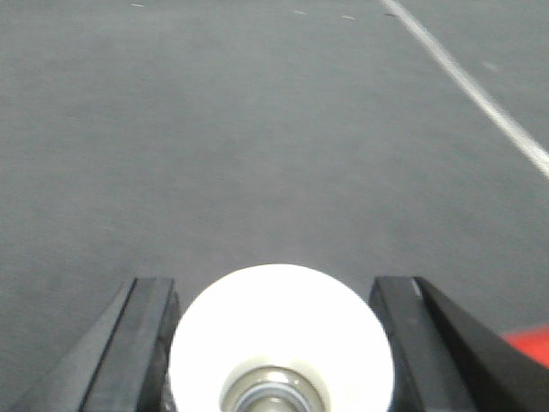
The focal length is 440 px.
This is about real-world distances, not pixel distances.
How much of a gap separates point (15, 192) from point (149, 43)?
1.110 ft

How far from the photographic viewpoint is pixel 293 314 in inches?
4.63

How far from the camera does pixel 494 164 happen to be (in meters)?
0.58

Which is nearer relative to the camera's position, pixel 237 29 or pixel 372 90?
pixel 372 90

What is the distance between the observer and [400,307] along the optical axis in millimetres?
100

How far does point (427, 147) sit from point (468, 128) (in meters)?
0.08

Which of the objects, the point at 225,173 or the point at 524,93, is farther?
the point at 524,93

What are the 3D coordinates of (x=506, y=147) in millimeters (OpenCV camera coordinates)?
(310, -78, 599)

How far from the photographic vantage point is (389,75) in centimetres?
71.8

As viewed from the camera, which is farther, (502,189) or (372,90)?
(372,90)

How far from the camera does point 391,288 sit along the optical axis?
0.11 metres

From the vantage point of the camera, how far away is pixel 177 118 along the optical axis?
0.63 meters

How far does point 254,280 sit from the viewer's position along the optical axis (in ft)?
0.38

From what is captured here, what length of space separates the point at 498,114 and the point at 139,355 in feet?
2.27

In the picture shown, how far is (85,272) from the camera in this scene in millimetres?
435

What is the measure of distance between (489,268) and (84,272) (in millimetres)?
398

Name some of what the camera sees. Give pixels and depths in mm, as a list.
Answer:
- belt [256,121]: 610 mm

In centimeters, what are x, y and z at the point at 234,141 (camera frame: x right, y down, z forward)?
(-5.3, -8.5, 58.6)
